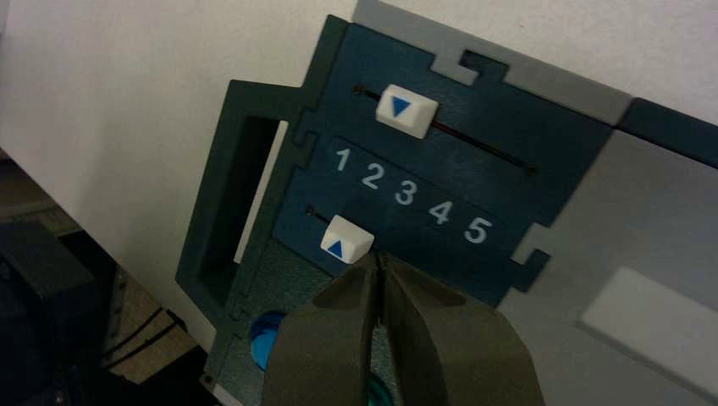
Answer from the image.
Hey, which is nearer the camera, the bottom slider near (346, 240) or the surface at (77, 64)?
bottom slider near (346, 240)
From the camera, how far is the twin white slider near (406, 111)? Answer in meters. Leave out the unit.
0.122
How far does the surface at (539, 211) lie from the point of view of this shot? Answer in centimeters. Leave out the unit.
12.5
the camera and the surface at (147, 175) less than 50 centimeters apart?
yep
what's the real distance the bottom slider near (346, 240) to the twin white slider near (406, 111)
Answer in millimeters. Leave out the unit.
54
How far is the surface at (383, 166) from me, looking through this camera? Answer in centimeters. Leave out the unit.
14.3
